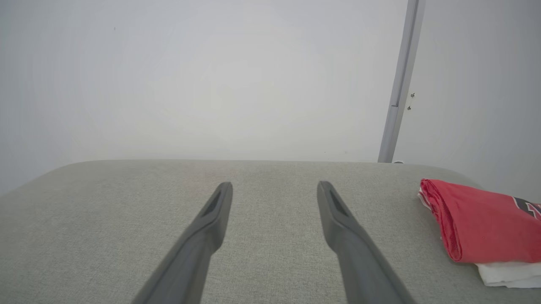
Estimate the distance that separates the spot at 102,189 and the garment at 482,227. The distance is about 62.4 cm.
What is the depth value of the spot at 168,115? 68.3 cm or so.
What's the 3D distance the spot at 98,292 to the spot at 493,145? My estimate is 104.2 cm.
How far back from the lens is the spot at 326,256? The depth is 25.0 cm.
Work out which of the spot at 493,145 and the garment at 482,227 is closer to the camera. It's the garment at 482,227.
Please report the distance between the lens and the spot at 98,292. It's about 23.1 cm away.
